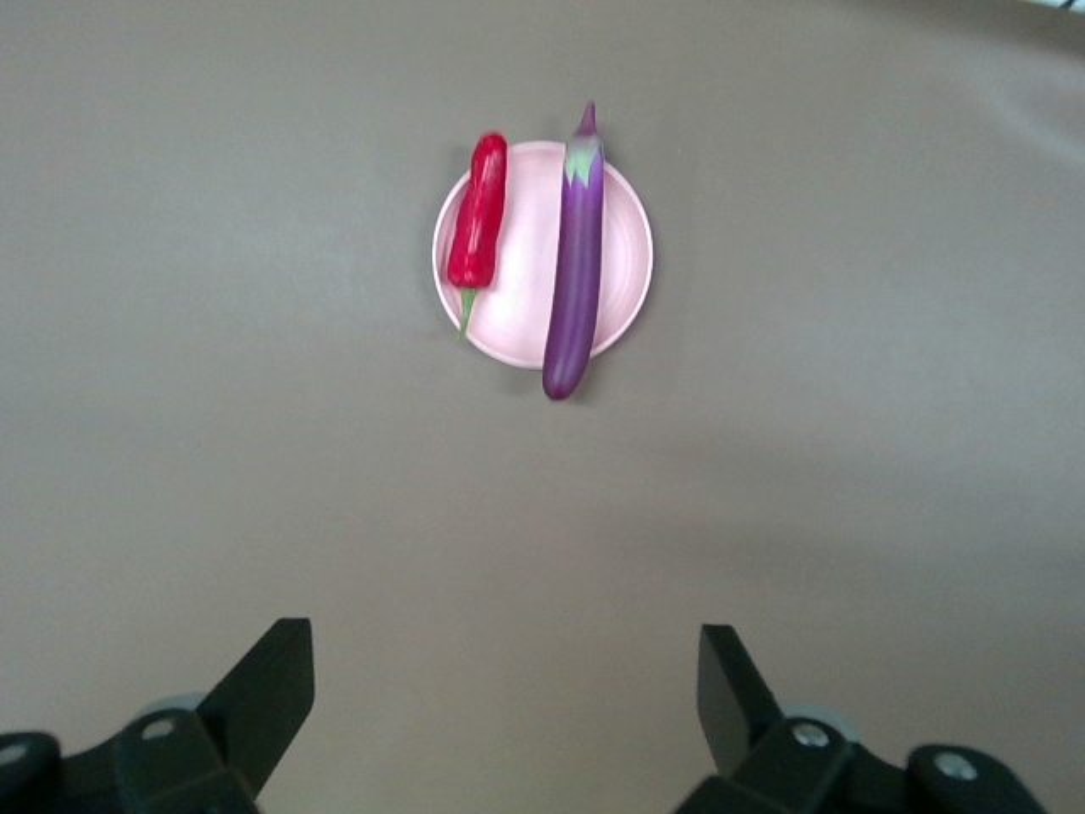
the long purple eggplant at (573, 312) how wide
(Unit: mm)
36
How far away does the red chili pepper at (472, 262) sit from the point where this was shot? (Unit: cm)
57.2
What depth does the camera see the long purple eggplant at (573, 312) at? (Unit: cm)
55.6
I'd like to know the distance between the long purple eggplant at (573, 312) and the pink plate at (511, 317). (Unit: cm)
8.2
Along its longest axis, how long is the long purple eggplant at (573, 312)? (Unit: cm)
25.8
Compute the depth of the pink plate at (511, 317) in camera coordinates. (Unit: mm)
615
